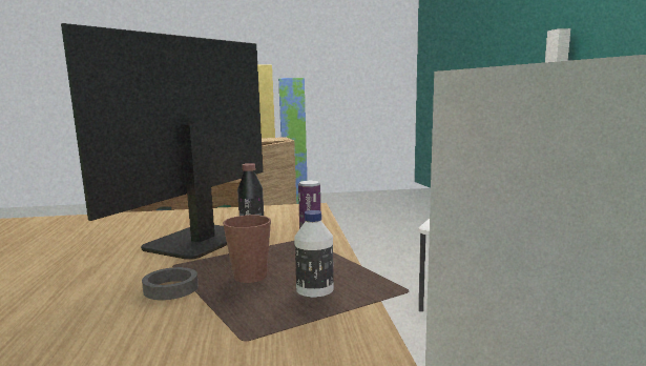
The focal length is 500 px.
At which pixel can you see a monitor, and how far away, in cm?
(162,124), 106.8 cm

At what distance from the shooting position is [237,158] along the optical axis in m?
1.305

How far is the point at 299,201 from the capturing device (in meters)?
1.180

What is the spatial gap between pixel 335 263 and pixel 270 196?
4.442 feet

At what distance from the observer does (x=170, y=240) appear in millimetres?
1176

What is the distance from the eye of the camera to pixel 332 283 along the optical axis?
0.878m

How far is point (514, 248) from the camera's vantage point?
3.517 feet

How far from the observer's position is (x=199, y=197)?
114.4 cm

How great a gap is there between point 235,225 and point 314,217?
19.8 cm

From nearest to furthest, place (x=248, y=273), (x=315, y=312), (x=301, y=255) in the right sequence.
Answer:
(x=315, y=312) < (x=301, y=255) < (x=248, y=273)

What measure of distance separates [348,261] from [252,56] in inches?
24.66

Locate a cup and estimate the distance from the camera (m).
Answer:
(248, 246), 0.908 m

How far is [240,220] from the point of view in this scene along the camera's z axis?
977 millimetres

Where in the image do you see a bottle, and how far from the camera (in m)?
[314,257], 0.846 m

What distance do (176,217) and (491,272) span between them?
865mm

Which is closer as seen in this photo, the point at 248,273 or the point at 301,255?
the point at 301,255

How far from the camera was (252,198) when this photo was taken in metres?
1.136

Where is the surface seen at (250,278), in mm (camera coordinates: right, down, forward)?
(-136, 179, 928)

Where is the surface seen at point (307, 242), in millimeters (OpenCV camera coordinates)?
(-27, 101, 843)
